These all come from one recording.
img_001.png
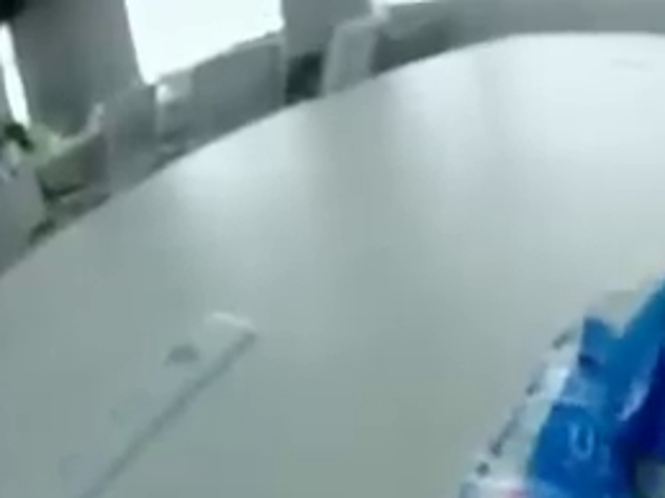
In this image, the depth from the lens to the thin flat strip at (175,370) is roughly 12 inches.
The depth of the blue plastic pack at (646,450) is 5 inches.
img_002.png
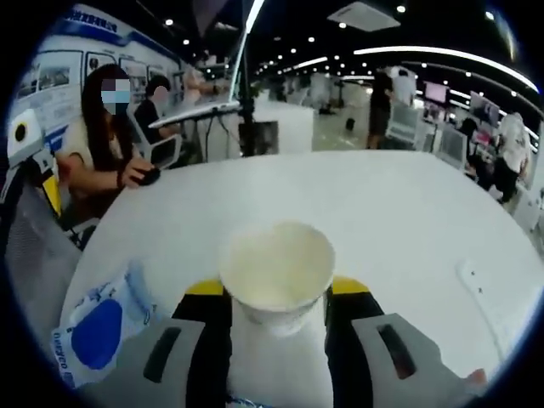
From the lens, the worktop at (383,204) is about 11 inches away.
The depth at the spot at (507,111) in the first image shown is 26 inches.
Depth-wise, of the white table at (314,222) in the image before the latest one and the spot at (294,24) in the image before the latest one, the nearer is the white table at (314,222) in the image before the latest one.
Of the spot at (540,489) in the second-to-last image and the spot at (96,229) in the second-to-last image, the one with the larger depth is the spot at (96,229) in the second-to-last image.
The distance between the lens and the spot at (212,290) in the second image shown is 3 inches.
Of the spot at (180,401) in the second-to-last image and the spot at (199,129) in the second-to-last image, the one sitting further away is the spot at (199,129) in the second-to-last image.
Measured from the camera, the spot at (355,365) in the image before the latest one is 10 inches away.
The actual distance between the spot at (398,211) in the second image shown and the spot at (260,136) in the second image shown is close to 71 inches.
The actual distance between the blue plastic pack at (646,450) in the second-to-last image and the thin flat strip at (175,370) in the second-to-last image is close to 10 inches.
